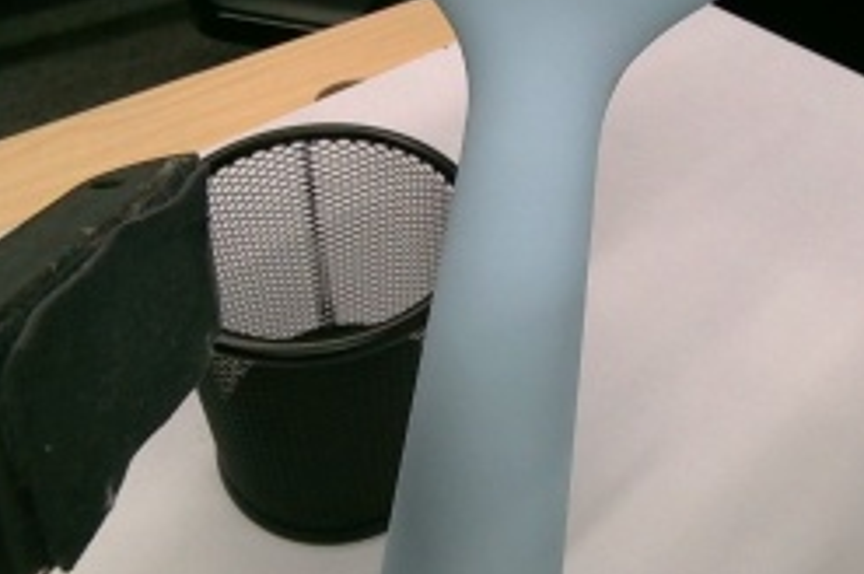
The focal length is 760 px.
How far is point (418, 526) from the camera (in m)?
0.11
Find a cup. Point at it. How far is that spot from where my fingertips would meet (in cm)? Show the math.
Where the fingertips would meet: at (602, 195), depth ≈ 11.2 cm
Cup: at (327, 190), depth ≈ 25.0 cm
Forward = object depth - fingertip depth = 25.0 - 11.2 = 13.8 cm
Right of the fingertips ≈ -7.8 cm
Down from the fingertips ≈ 0.1 cm
Distance = sqrt(forward^2 + right^2 + down^2) = sqrt(13.8^2 + (-7.8)^2 + 0.1^2) = 15.9 cm
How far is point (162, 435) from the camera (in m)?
0.26
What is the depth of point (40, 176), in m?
0.38
